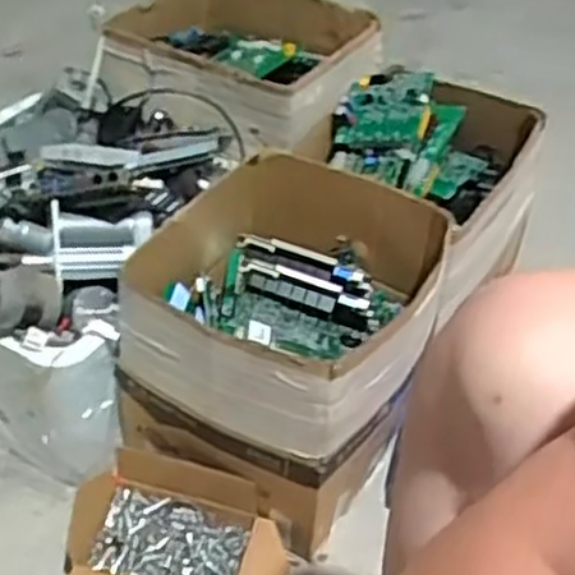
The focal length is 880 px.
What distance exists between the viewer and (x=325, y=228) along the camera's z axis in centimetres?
98.3

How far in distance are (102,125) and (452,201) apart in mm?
447

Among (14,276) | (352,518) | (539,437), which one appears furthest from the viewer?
(352,518)

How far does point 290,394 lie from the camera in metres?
0.777

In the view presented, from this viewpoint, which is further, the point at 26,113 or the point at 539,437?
the point at 26,113

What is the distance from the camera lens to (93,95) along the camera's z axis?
3.616 feet

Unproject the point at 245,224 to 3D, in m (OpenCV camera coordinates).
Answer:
(-0.048, -0.071, 1.000)

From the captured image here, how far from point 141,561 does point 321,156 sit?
0.514 m

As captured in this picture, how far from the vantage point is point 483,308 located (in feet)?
1.450

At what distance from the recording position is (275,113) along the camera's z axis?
102.8 centimetres

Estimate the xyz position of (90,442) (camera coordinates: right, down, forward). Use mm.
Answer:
(-213, 168, 935)

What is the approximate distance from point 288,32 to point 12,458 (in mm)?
662

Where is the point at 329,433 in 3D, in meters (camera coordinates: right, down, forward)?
(0.037, 0.132, 0.791)

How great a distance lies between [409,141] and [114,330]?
1.359ft

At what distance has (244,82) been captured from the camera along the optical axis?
3.376 feet

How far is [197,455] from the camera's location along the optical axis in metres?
0.894

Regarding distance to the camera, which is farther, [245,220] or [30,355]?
[245,220]

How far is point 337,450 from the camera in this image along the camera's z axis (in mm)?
819

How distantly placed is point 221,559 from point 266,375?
0.790 ft

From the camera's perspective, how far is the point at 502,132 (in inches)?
45.45

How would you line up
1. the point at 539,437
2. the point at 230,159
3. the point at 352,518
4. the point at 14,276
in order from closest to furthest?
the point at 539,437 → the point at 14,276 → the point at 352,518 → the point at 230,159

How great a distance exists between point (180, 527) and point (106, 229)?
12.65 inches

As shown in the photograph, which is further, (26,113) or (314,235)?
(26,113)
